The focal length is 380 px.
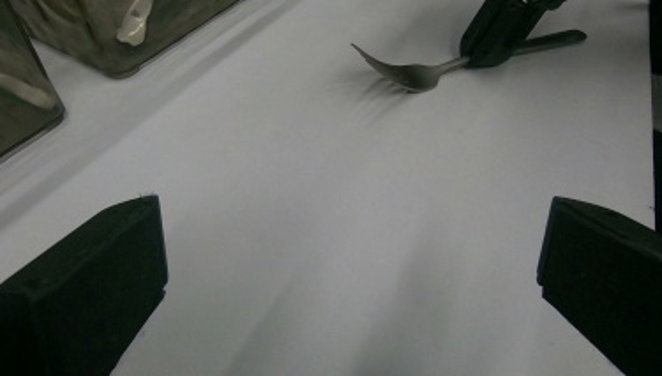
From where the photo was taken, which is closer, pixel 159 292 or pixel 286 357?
pixel 159 292

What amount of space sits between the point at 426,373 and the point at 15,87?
0.196 m

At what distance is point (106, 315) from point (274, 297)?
81 mm

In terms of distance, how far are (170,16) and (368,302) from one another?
0.184 metres

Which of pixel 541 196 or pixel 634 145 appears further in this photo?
pixel 634 145

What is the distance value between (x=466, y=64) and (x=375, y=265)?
0.153 metres

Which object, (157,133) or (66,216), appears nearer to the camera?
(66,216)

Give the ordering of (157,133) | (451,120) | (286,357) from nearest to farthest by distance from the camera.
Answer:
(286,357), (157,133), (451,120)

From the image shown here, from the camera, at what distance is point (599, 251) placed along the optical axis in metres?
0.073

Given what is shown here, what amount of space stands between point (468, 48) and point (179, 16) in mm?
171

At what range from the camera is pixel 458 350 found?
0.136 metres

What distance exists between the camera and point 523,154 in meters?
0.200

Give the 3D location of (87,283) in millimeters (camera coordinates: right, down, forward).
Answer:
(-38, 15, 59)

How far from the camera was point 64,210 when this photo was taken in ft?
0.496

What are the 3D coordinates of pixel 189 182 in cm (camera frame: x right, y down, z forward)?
(-6.2, -0.2, 16.6)

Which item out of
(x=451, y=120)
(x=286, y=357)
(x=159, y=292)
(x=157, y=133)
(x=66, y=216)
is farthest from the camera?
(x=451, y=120)

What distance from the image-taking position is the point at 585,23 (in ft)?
0.955

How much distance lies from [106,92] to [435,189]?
0.570ft

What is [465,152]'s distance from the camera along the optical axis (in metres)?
0.196

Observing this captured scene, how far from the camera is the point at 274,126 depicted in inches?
7.59

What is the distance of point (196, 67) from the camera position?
0.703 ft

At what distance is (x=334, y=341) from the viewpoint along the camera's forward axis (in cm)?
13.3

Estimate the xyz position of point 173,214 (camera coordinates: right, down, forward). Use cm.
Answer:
(-6.5, 1.1, 15.6)
